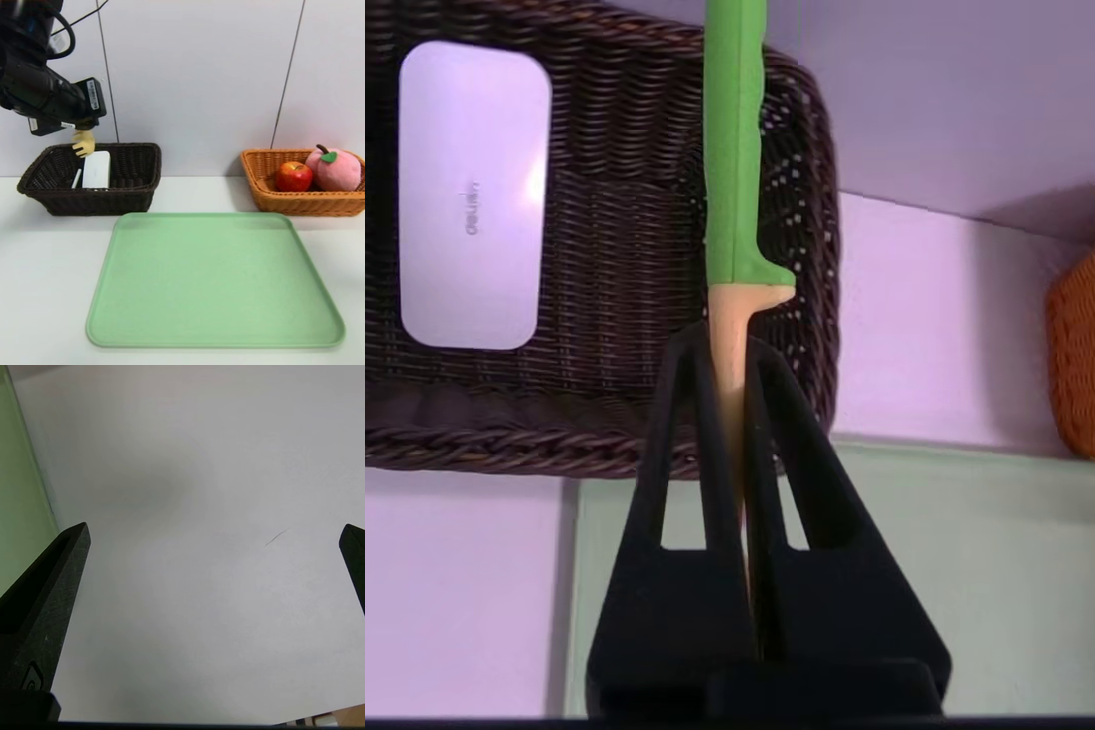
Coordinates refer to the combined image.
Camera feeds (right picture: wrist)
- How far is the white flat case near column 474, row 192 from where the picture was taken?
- Roughly 27.1cm from the viewpoint.
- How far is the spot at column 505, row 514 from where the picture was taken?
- Roughly 32.3cm from the viewpoint.
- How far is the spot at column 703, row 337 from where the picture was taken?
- Roughly 11.7cm from the viewpoint.
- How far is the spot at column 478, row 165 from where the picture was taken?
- Roughly 26.9cm from the viewpoint.
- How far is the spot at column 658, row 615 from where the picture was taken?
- Roughly 7.2cm from the viewpoint.
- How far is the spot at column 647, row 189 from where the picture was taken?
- Roughly 37.7cm from the viewpoint.
